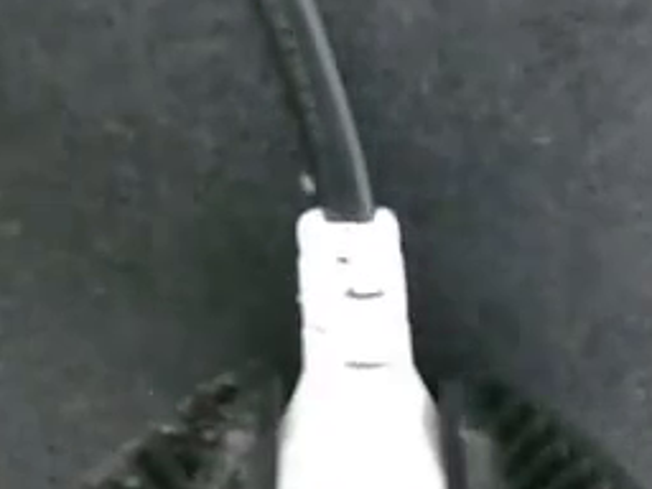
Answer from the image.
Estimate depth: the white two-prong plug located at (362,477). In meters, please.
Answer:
Roughly 0.115 m.
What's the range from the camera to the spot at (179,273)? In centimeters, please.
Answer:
I'd say 11.4 cm.
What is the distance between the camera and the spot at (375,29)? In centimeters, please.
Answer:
About 9.9 cm from the camera.
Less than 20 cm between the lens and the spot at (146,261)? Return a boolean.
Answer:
True
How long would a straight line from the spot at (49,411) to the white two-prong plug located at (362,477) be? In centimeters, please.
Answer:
Roughly 3.4 cm.
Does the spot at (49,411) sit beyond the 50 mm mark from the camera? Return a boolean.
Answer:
True
